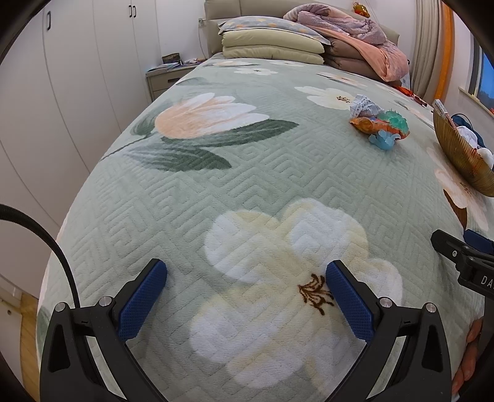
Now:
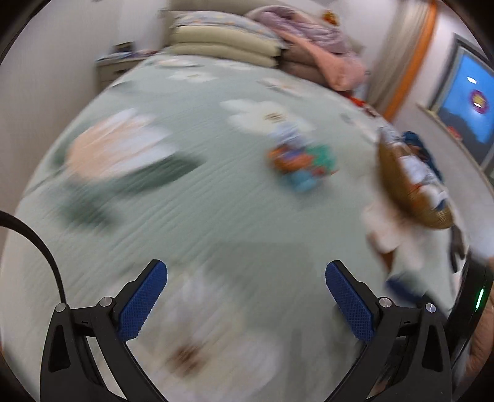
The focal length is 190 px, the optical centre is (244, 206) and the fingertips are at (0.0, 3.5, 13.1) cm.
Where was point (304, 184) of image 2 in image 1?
[387, 141]
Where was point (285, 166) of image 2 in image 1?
[369, 127]
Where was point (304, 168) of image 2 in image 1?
[384, 128]
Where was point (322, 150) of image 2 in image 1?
[394, 114]
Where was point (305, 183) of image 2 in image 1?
[387, 140]
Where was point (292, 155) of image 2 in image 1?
[371, 119]
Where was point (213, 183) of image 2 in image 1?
[312, 138]
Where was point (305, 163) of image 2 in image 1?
[384, 124]
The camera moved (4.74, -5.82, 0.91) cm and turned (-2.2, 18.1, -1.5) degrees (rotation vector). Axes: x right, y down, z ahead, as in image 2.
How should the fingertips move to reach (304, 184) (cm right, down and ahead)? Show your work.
Same point in image 1: (387, 141)
Lens distortion: too large to triangulate
Estimated depth: about 21.0 cm
Right of the camera: about 6.9 cm
Down from the camera: about -2.5 cm
From the fingertips = (right, down, depth) - fingertips = (6.9, -2.5, 21.0) - (0.0, 3.5, 13.1) = (6.9, -6.0, 7.9) cm
Between the fingers? no
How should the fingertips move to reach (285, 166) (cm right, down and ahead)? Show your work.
Same point in image 1: (369, 127)
Lens distortion: too large to triangulate
Estimated depth: about 21.9 cm
Right of the camera: about 4.9 cm
Down from the camera: about -4.7 cm
From the fingertips = (right, down, depth) - fingertips = (4.9, -4.7, 21.9) - (0.0, 3.5, 13.1) = (4.9, -8.2, 8.8) cm
Between the fingers? no
